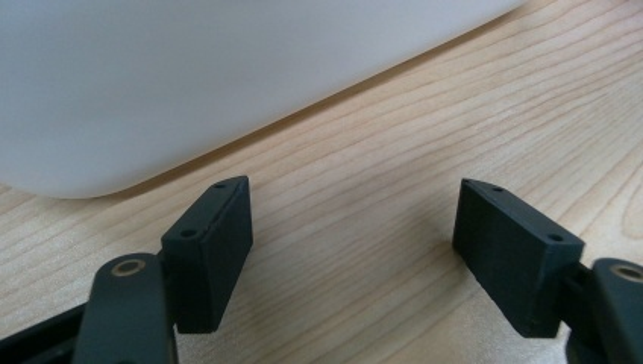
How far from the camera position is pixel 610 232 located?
0.110m

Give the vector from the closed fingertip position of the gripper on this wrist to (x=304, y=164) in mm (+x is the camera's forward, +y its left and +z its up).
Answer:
(9, 16, 14)

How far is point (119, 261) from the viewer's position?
6.4cm

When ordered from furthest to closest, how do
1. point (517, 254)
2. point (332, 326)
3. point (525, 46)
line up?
point (525, 46) > point (332, 326) > point (517, 254)

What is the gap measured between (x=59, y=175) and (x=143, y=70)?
42 millimetres

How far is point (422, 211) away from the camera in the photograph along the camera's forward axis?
0.114 metres

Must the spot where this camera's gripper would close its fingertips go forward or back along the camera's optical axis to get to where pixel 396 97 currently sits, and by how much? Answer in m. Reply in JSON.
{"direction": "forward", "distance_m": 0.025}

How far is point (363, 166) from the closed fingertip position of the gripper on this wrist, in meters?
0.017

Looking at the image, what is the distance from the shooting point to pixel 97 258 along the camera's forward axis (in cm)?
10.4

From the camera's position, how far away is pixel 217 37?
8.0 cm

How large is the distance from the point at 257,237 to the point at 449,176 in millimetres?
72

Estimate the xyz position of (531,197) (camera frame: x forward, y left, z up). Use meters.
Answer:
(0.117, -0.075, -0.006)

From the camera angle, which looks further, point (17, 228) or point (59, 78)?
point (17, 228)

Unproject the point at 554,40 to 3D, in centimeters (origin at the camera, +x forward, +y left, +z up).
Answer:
(15.9, -11.3, 6.9)

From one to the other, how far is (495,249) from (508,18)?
0.476 feet

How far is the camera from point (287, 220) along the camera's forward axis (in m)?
0.111

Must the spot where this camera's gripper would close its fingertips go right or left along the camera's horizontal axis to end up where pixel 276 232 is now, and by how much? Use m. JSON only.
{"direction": "left", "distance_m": 0.024}

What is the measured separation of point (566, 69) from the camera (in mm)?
149

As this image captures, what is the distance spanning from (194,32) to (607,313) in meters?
0.094

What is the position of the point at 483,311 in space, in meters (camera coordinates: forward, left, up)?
(0.098, -0.048, -0.039)

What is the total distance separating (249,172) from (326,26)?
0.183 feet

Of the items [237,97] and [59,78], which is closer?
[59,78]

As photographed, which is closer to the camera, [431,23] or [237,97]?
[237,97]

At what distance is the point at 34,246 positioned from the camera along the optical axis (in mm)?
105

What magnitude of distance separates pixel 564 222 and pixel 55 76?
15.0 cm

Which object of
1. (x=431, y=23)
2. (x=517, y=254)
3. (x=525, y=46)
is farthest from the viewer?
(x=525, y=46)

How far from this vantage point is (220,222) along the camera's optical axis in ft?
0.237
